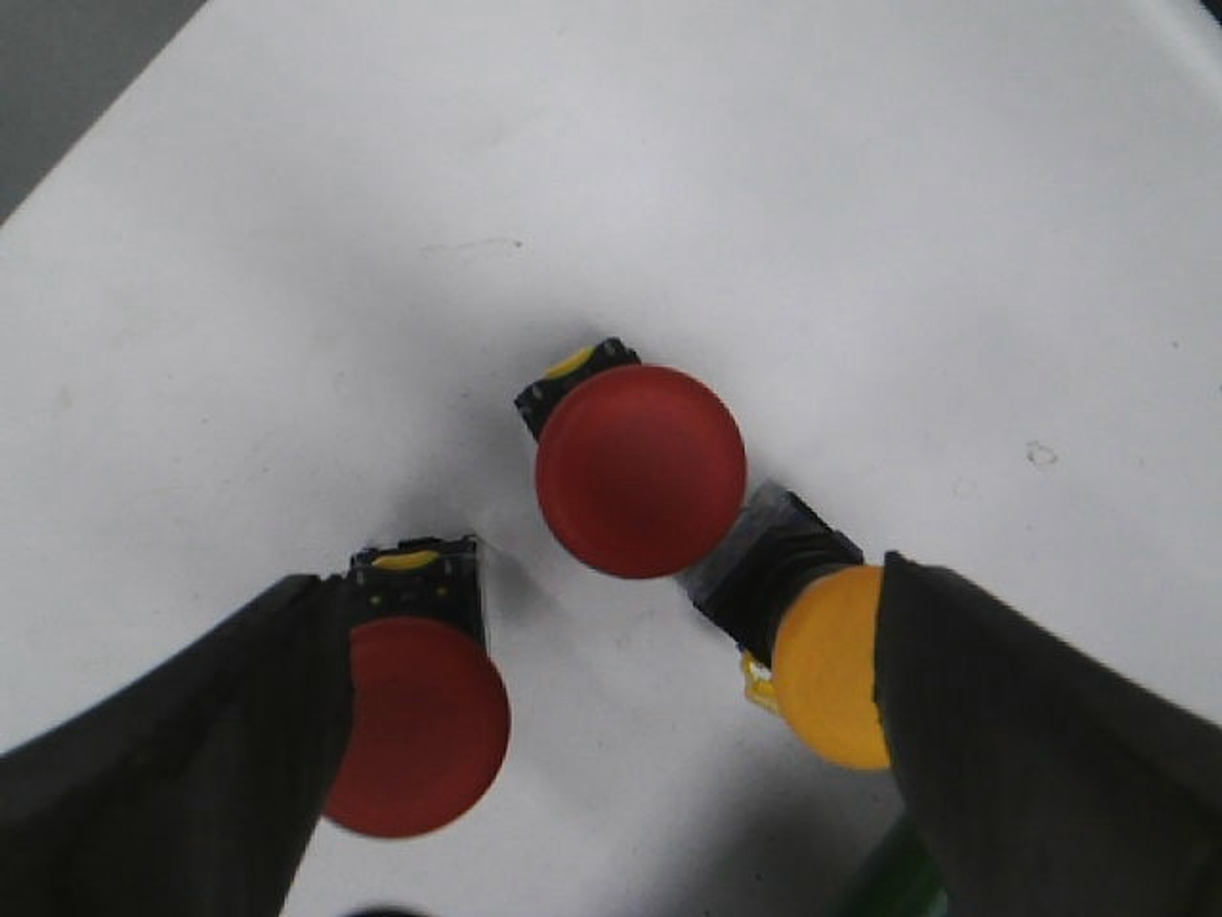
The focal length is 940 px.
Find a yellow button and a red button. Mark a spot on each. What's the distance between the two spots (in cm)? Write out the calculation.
Yellow button: pixel (825, 640), depth ~ 17.8 cm
Red button: pixel (642, 457), depth ~ 16.9 cm
Difference across the image ~ 4.9 cm
Depth difference = 17.8 - 16.9 = 0.9 cm
Total distance = sqrt(difference across the image**2 + depth difference**2) = sqrt(4.9**2 + 0.9**2) = 5.0 cm
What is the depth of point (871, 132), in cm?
24.4
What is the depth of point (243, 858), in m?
0.09
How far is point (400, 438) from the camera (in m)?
0.23
